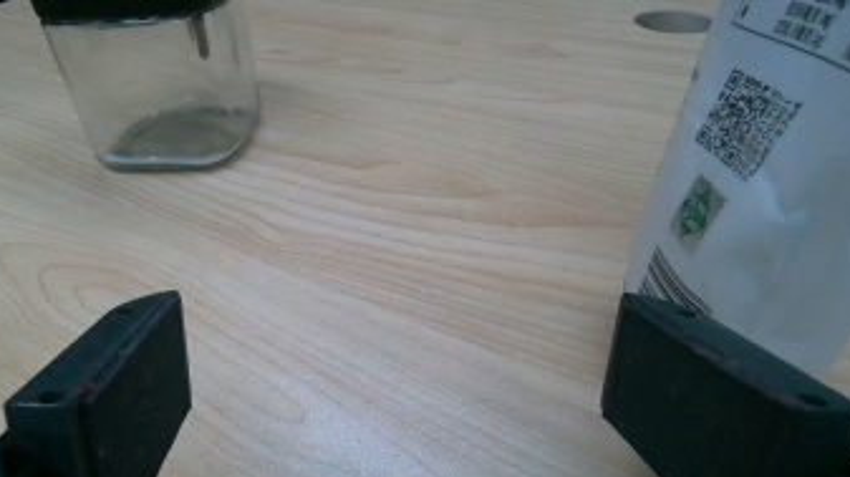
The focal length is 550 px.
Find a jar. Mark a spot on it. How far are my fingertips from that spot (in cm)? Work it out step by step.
Where the fingertips would meet: pixel (393, 334), depth ≈ 11.2 cm
Jar: pixel (157, 87), depth ≈ 22.0 cm
Forward = object depth - fingertip depth = 22.0 - 11.2 = 10.8 cm
Right of the fingertips ≈ -8.6 cm
Down from the fingertips ≈ -9.3 cm
Distance = √(forward² + right² + down²) = √(10.8² + (-8.6)² + (-9.3)²) = 16.6 cm
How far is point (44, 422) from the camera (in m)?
0.060
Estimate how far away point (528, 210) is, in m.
0.212
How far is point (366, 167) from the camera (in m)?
0.244
